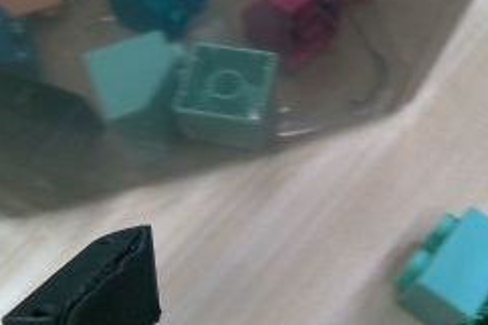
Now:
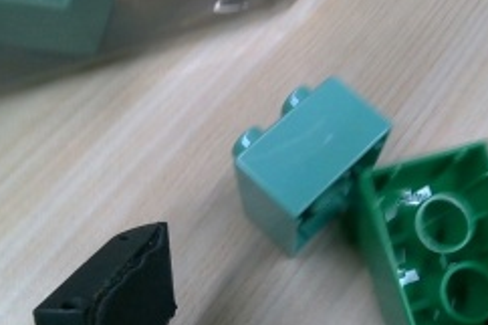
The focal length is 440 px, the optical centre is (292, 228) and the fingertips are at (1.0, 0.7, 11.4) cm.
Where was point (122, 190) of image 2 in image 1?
[279, 254]
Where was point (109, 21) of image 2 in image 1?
[274, 127]
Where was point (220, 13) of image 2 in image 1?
[351, 118]
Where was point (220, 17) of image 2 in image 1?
[352, 120]
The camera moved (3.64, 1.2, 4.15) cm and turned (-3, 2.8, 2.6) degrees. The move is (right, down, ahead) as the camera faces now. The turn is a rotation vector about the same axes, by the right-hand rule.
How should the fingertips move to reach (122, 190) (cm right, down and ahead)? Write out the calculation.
Match in image 1: (279, 254)
Lens distortion: small
Without the rotation = (279, 254) rotated by (3, -2.8, -2.6) degrees = (258, 232)
Parallax in x = 258 - 122 = 136 px
Pixels from centre = 258 - 292 = -34 px
Depth = (focal length · move right - pixels from centre · move ahead) / parallax = (440 · 3.64 - (-34) · 4.15) / 136 = (1601.6 - (-141.1)) / 136 = 1742.7 / 136 = 12.8 cm
Right of the camera = (x - centre x) · depth / focal length = (122 - 292) · 12.8 / 440 = -4.9 cm
Down from the camera = (y - centre y) · depth / focal length = (190 - 228) · 12.8 / 440 = -1.1 cm
Offset = (right, down, depth) - fingertips = (-4.9, -1.1, 12.8) - (1.0, 0.7, 11.4) = (-5.9, -1.8, 1.4) cm
Between the fingers? no
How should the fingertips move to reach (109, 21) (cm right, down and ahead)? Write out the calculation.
Match in image 1: (274, 127)
Lens distortion: small
Without the rotation = (274, 127) rotated by (3, -2.8, -2.6) degrees = (247, 103)
Parallax in x = 247 - 109 = 138 px
Pixels from centre = 247 - 292 = -45 px
Depth = (focal length · move right - pixels from centre · move ahead) / parallax = (440 · 3.64 - (-45) · 4.15) / 138 = (1601.6 - (-186.75)) / 138 = 1788.35 / 138 = 13.0 cm
Right of the camera = (x - centre x) · depth / focal length = (109 - 292) · 13.0 / 440 = -5.4 cm
Down from the camera = (y - centre y) · depth / focal length = (21 - 228) · 13.0 / 440 = -6.1 cm
Offset = (right, down, depth) - fingertips = (-5.4, -6.1, 13.0) - (1.0, 0.7, 11.4) = (-6.4, -6.8, 1.6) cm
Between the fingers? no
